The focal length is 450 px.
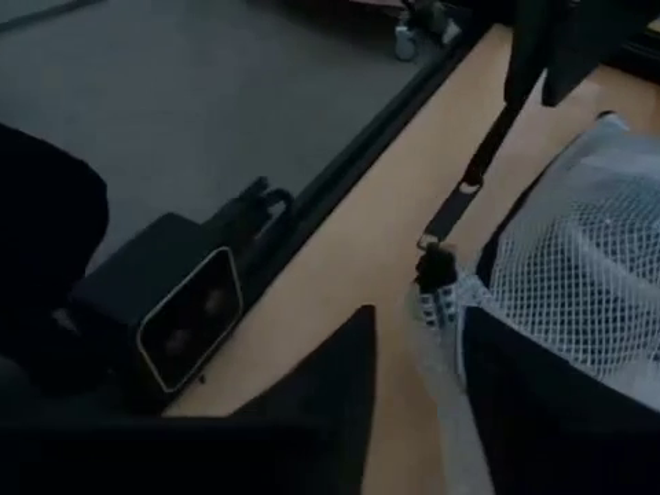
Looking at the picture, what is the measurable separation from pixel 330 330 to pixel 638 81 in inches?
15.38

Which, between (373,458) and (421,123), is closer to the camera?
(373,458)

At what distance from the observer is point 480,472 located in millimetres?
151

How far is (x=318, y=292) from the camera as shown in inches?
8.07

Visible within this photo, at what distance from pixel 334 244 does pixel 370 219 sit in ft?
0.089

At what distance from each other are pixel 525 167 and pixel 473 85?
0.310ft

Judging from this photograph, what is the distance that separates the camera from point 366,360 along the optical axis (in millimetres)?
78

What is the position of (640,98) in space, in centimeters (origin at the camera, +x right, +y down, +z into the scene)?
(27.1, -13.1, 36.2)

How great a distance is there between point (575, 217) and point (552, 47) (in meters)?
0.091

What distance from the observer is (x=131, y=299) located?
0.134m

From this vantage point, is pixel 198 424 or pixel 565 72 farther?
pixel 565 72

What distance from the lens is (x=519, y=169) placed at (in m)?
0.278

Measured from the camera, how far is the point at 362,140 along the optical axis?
281mm

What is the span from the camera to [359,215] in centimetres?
23.8

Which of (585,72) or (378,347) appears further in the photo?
(378,347)

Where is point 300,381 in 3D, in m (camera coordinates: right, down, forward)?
(-0.004, 0.020, 0.068)

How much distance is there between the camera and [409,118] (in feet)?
0.989

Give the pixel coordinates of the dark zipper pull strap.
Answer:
[472, 173]
